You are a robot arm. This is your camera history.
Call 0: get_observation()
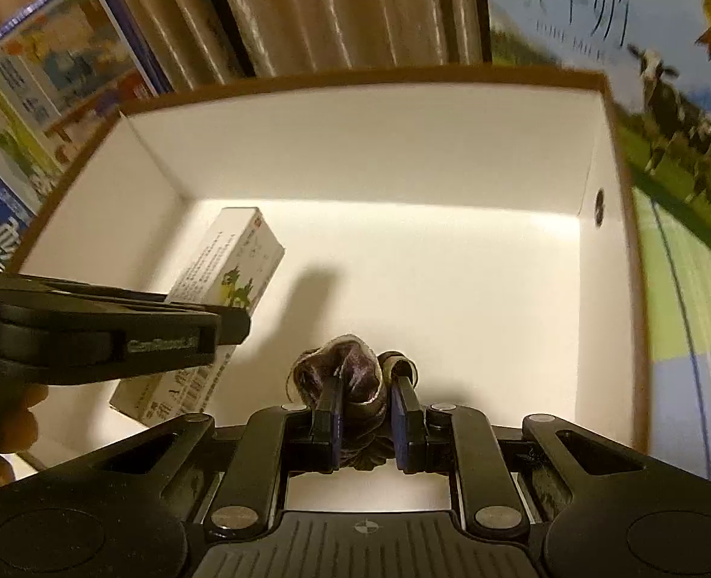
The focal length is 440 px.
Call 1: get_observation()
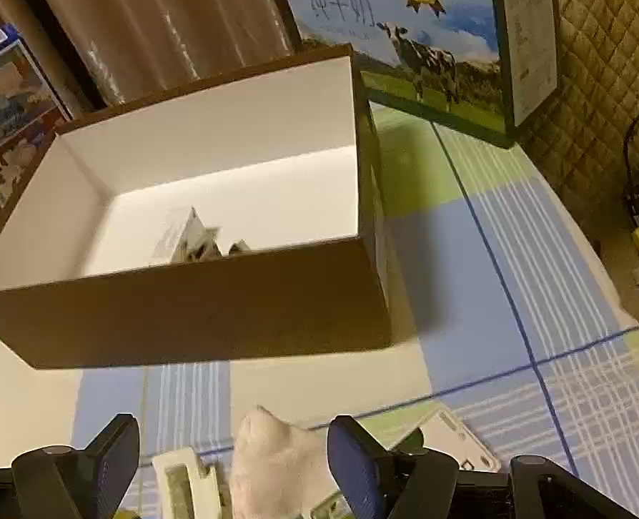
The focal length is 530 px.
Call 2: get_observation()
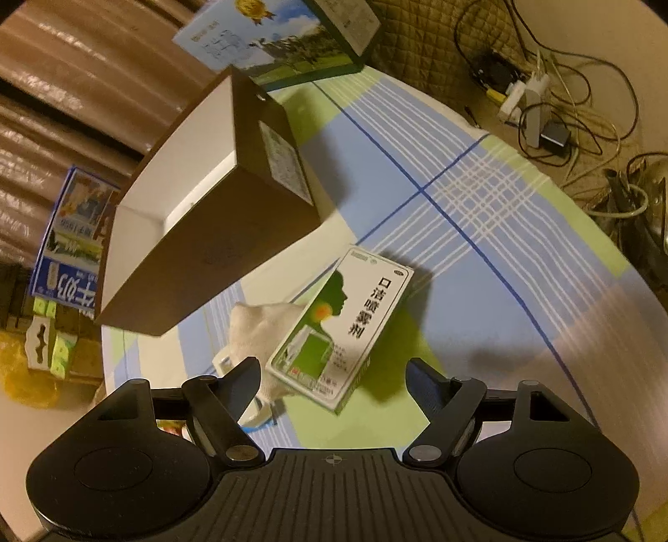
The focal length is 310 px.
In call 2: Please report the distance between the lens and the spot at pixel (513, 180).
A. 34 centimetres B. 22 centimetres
B
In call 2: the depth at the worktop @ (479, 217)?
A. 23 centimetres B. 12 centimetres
A
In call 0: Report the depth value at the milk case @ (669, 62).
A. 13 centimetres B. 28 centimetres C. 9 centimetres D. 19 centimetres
D
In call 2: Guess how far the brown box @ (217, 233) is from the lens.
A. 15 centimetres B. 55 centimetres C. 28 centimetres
C
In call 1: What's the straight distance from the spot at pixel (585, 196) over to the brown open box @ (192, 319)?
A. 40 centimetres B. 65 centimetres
B
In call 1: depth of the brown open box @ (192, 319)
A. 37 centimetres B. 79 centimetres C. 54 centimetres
A
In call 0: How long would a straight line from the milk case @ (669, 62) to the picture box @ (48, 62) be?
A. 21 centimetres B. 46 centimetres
B
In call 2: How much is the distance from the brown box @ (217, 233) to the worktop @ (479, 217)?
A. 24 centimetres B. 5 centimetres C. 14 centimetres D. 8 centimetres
A
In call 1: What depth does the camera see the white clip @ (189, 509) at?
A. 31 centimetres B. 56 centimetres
A
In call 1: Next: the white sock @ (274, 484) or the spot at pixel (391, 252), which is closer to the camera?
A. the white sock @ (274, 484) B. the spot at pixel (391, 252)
A
